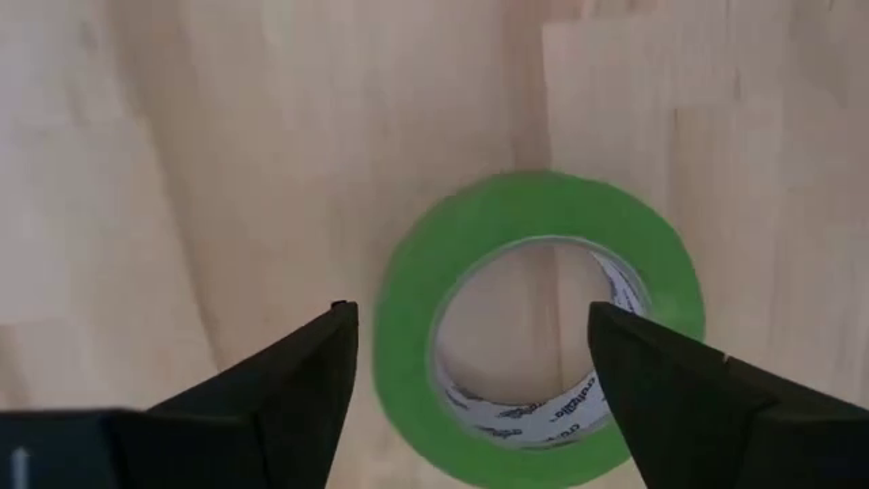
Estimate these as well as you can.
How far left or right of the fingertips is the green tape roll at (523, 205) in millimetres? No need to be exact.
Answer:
right 17 mm
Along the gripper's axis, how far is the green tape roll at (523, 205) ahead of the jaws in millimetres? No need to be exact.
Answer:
about 42 mm
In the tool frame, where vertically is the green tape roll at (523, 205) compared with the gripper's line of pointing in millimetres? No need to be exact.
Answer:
up 20 mm
